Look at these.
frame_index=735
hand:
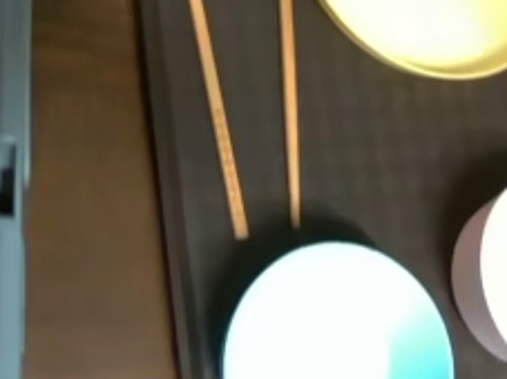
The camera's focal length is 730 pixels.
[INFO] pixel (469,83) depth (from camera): 47 cm
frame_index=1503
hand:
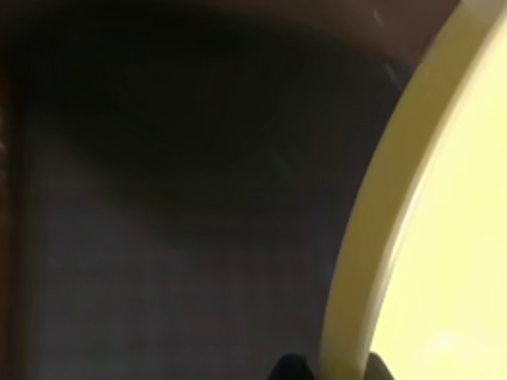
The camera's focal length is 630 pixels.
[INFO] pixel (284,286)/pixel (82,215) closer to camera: pixel (82,215)
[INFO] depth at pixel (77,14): 34 cm
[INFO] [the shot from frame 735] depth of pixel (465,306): 42 cm
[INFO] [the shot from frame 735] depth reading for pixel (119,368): 36 cm
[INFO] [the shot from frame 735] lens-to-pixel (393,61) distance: 44 cm
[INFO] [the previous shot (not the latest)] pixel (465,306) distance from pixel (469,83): 14 cm
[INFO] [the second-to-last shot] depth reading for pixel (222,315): 38 cm
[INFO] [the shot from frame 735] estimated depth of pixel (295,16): 44 cm
